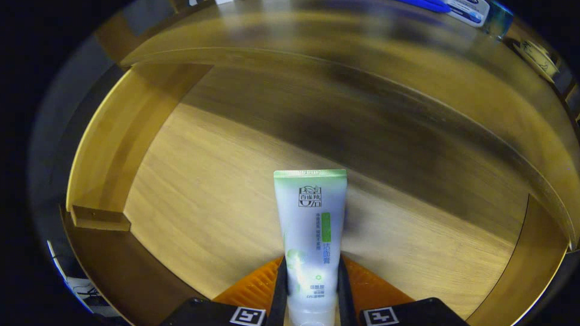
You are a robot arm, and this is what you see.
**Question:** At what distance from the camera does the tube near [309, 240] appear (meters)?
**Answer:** 0.104 m.

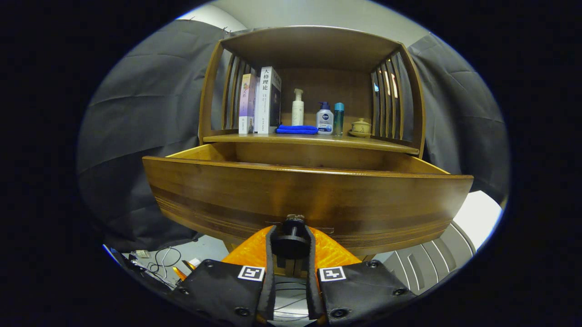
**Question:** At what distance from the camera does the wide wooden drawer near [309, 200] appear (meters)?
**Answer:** 0.143 m.

